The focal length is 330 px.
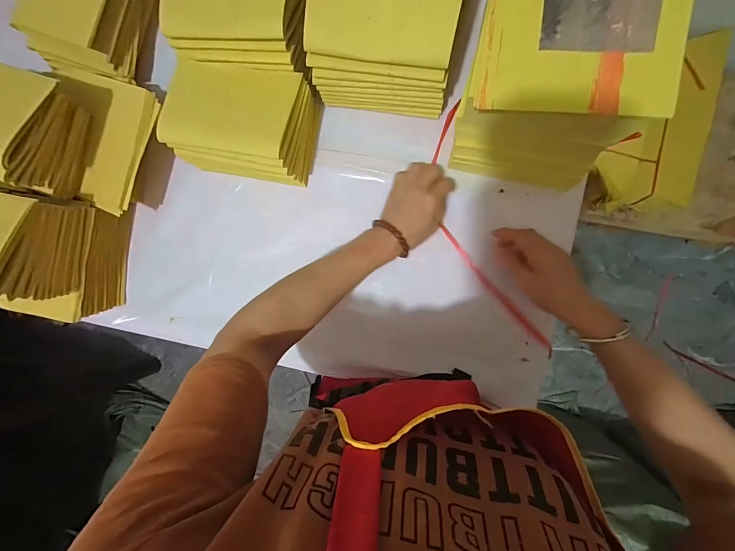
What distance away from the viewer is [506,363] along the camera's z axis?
0.456 meters

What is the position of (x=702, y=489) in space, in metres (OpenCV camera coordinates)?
(0.271, 0.173, 0.269)

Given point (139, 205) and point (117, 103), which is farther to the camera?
point (139, 205)

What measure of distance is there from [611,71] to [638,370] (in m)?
0.270

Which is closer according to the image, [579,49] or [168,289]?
[579,49]

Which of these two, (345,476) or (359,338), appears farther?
(359,338)

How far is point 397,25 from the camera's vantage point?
1.132ft

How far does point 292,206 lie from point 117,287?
0.305 m

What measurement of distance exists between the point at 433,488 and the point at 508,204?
37.2 cm

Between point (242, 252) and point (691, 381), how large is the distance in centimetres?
170.7

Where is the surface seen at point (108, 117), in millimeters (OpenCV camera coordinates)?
(-345, -210, 432)

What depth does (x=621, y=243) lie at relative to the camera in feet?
4.134

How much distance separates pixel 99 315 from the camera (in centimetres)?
49.8

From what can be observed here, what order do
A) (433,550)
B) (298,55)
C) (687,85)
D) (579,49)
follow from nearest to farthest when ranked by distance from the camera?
(433,550), (579,49), (298,55), (687,85)

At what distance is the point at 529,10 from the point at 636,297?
1357 mm

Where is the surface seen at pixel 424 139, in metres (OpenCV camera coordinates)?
(0.084, -0.202, 0.489)

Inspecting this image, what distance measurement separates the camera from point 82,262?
0.453m

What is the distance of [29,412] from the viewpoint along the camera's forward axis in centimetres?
116.4

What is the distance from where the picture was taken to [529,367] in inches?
17.51

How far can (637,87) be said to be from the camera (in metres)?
0.272

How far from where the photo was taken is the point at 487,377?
461 mm

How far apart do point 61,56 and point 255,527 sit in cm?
60.3

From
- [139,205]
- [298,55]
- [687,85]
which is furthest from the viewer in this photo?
[687,85]
